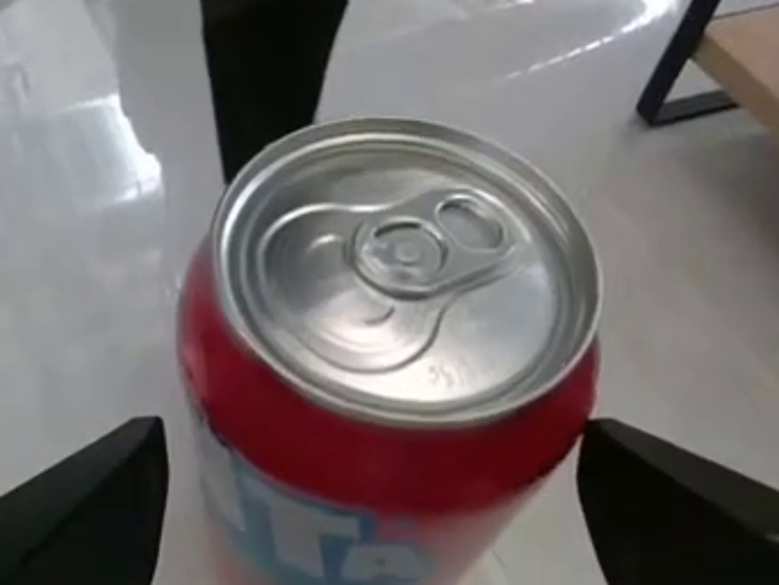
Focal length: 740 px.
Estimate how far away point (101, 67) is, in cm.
32.1
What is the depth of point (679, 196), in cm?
29.7
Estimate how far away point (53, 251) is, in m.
0.259
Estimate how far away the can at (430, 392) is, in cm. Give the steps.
Actual span ~ 5.4 cm
Opposite edges: (188, 380), (590, 401)
Apparent span = sqrt((590 - 188)**2 + (401 - 380)**2) = 403 px
Distance from the camera = focal length * actual span / apparent span = 740 * 5.4 / 403 = 9.9 cm
